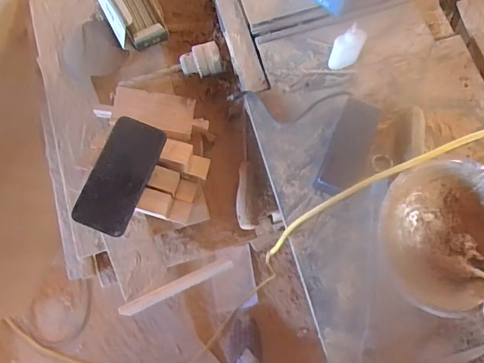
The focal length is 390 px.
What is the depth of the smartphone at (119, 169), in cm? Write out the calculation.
Opposite edges: (145, 123), (94, 229)
Actual size across the line of sight ~ 16.1 cm
Size in pixels = sqrt((145 - 94)**2 + (229 - 123)**2) = 118 px
Distance = focal length * actual size / size in pixels = 390 * 16.1 / 118 = 53.2 cm
